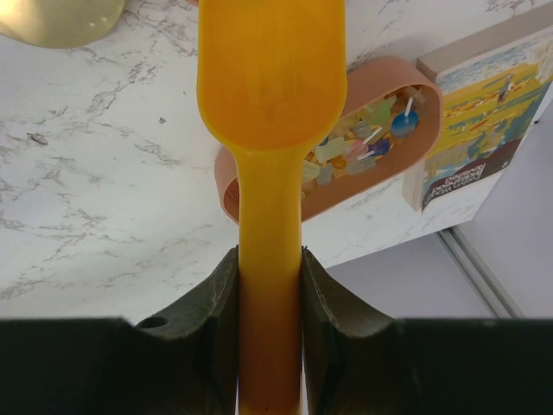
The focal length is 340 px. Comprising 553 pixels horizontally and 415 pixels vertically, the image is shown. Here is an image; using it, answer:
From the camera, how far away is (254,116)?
0.099m

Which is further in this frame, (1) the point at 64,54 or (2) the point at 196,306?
(1) the point at 64,54

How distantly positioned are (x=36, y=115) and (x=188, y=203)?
14.1cm

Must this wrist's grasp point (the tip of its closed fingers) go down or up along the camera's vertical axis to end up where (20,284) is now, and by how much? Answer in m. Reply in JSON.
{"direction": "down", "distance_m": 0.056}

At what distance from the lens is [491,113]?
0.313m

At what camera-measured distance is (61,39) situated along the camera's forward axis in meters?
0.176

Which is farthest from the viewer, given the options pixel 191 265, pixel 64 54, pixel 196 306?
pixel 191 265

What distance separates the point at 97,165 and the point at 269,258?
20.7cm

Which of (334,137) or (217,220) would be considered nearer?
(334,137)

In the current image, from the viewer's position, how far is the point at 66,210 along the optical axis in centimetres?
28.4

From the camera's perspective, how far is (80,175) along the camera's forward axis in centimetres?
26.0

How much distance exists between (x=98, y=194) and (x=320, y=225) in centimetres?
25.4

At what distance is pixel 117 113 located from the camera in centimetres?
23.0

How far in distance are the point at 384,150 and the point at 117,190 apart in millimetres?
235

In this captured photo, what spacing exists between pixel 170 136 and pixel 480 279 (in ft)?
1.776

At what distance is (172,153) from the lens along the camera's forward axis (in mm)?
271

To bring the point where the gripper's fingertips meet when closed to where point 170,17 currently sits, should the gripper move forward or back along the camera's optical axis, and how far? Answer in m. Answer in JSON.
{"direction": "forward", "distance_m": 0.045}

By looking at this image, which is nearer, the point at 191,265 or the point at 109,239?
the point at 109,239

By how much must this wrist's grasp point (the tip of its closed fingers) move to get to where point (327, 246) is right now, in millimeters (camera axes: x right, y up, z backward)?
(75, -33, -330)

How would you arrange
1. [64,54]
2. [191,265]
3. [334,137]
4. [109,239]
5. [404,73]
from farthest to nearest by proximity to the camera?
1. [191,265]
2. [109,239]
3. [334,137]
4. [404,73]
5. [64,54]

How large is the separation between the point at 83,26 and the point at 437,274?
593 mm

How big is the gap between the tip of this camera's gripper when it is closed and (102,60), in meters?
0.159

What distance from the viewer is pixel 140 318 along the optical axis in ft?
1.576

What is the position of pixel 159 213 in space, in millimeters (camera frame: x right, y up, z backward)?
(-110, -5, -322)

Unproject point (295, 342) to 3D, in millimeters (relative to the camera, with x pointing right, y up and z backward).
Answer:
(7, -45, -112)

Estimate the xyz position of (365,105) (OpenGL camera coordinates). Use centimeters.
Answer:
(6.2, 7.1, -23.2)

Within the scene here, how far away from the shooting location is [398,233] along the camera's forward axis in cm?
51.4
